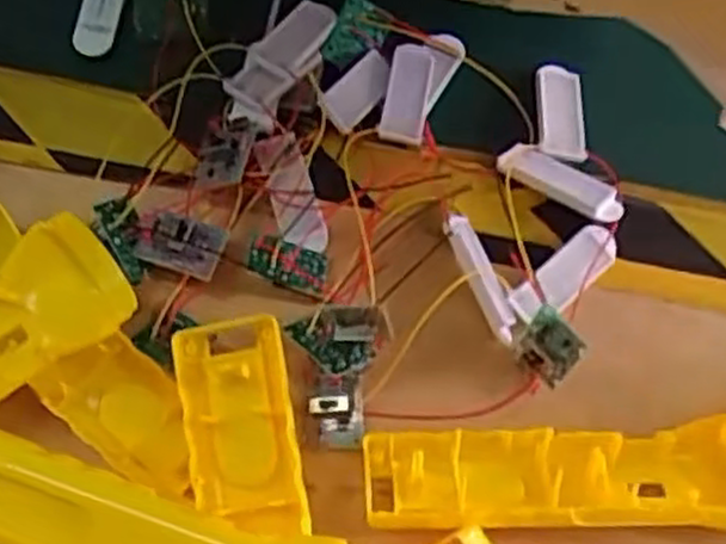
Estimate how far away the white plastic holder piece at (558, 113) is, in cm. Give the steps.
Edge pixels: (558, 65), (563, 160)
True size ≈ 4.6 cm
Size in the image = √((563 − 558)² + (160 − 65)²) = 95 px
Focal length ≈ 890 px
Depth = focal length × true size ÷ size in the image = 890 × 4.6 ÷ 95 = 43.1 cm
